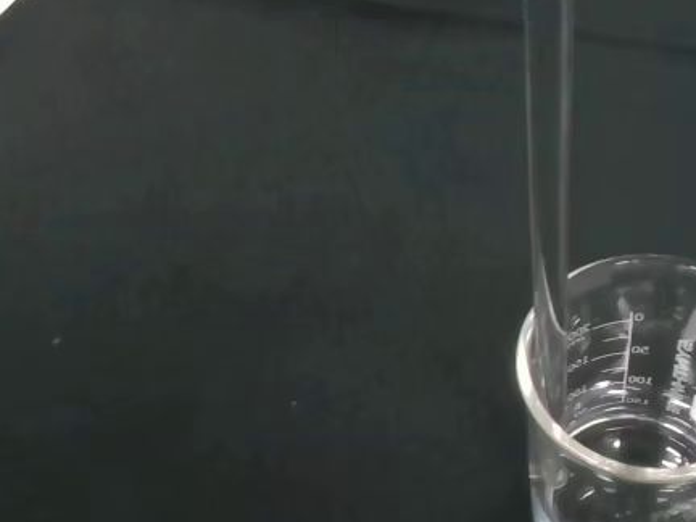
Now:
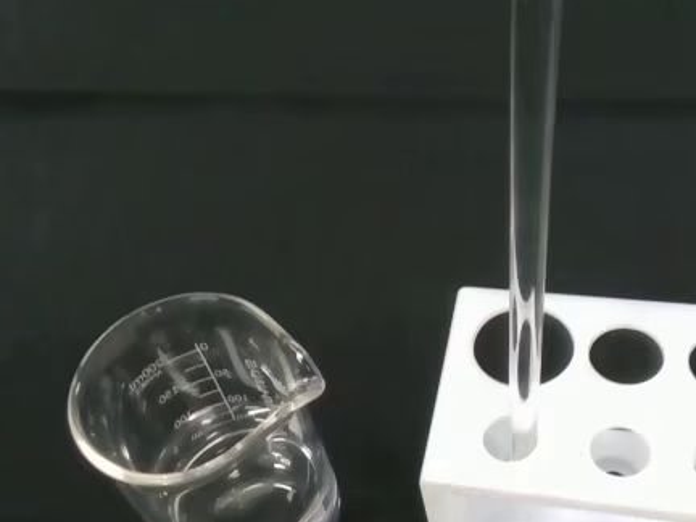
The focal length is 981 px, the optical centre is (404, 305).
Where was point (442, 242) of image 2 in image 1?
out of view
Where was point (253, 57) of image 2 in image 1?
out of view
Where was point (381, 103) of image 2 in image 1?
out of view
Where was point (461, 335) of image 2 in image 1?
out of view
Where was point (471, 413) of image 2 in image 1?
out of view
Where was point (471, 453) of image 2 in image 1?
out of view
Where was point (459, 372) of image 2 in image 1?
out of view
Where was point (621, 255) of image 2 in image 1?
out of view
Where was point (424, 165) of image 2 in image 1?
out of view
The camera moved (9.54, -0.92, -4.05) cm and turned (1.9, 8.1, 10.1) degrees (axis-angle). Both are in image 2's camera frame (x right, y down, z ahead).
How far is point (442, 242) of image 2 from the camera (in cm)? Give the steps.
Same point in image 1: out of view, so can't triangulate
Depth by eye ≈ 44.4 cm
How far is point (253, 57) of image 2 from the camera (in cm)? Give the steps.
Same point in image 1: out of view, so can't triangulate
Depth by eye ≈ 54.1 cm
